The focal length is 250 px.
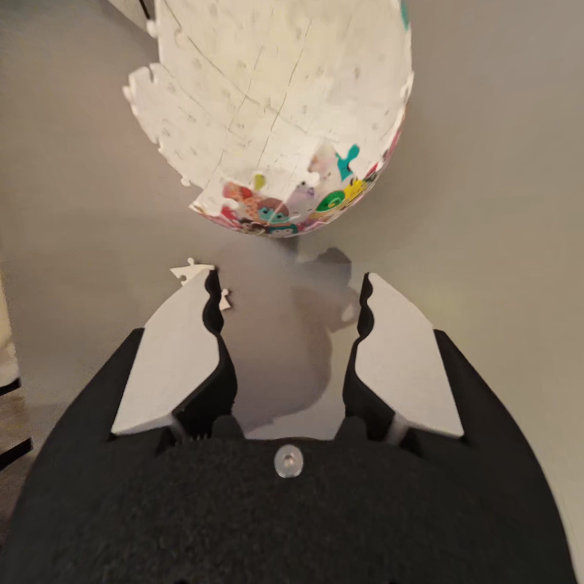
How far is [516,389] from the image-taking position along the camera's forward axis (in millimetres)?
179

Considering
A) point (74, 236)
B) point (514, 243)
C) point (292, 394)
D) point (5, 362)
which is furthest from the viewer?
point (5, 362)

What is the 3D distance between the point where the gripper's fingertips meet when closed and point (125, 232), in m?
0.19

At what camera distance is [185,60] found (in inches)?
4.30

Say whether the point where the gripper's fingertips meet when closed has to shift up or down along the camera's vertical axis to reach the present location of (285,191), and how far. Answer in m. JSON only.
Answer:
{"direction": "up", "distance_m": 0.028}

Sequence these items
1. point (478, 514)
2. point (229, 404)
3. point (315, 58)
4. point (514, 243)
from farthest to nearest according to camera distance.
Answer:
1. point (514, 243)
2. point (315, 58)
3. point (229, 404)
4. point (478, 514)

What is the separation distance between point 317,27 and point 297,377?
0.22 meters

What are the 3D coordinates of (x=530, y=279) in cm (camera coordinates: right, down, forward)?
(16.5, -0.8, 16.9)

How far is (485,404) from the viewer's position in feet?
0.21

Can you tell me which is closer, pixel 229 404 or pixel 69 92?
pixel 229 404

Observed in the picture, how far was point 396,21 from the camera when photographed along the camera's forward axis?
3.72 inches

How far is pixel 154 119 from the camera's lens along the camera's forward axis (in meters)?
0.11

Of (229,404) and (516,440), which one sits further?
(229,404)

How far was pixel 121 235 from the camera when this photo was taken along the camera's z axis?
0.23 metres

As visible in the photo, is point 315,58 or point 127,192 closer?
point 315,58

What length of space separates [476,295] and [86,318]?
35.8 cm

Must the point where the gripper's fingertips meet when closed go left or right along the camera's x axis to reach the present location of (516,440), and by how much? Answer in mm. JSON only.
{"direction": "right", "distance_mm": 52}

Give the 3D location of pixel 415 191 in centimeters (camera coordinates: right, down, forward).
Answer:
(9.0, -7.3, 17.8)

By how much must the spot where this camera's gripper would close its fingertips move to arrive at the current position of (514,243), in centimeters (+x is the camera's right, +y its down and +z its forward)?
(15.4, -2.3, 2.6)

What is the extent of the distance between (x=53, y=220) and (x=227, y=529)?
330 millimetres

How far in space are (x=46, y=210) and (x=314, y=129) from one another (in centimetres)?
29.1

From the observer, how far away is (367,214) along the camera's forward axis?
7.36 inches

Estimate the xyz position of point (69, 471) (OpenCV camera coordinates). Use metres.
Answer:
(-0.046, 0.037, 0.050)

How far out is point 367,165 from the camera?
0.329ft

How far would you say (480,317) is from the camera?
0.18 m

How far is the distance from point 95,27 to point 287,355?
329mm

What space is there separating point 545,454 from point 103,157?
43.9 centimetres
